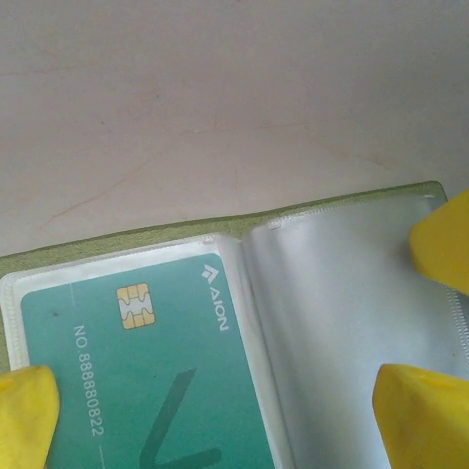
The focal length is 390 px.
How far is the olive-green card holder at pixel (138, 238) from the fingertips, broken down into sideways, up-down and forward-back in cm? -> Left 2.3 cm; up 2.0 cm; forward 3.9 cm.
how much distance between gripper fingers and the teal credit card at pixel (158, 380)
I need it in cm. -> 2.2 cm.
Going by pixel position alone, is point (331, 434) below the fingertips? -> Yes.
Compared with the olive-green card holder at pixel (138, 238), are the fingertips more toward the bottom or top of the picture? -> Bottom.
